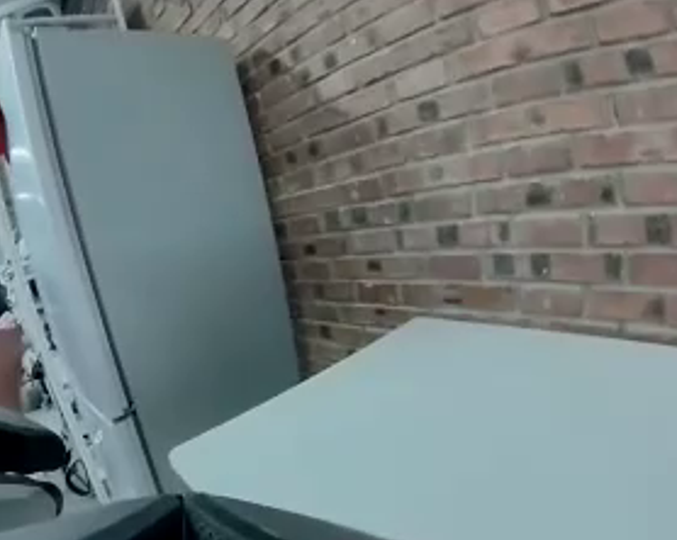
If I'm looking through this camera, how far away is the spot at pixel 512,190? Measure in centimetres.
66.8 centimetres.
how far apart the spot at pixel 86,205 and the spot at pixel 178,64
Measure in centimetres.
41.6 centimetres.
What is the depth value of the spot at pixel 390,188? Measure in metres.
0.816 metres.
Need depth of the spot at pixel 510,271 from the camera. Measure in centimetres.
70.3 centimetres.
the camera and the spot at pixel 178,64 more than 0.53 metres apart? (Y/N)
Y.
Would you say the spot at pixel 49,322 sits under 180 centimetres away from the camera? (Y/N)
Y.
